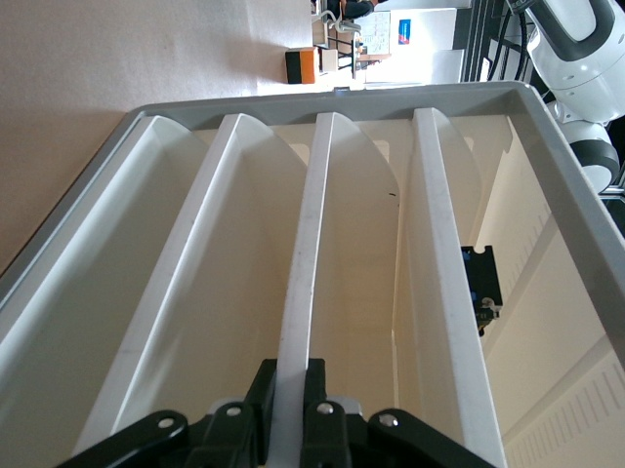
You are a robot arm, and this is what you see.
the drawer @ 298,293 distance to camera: 17.1 centimetres.
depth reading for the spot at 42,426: 18.3 centimetres.
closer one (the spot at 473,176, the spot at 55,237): The spot at 55,237.
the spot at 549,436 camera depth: 22.4 centimetres.
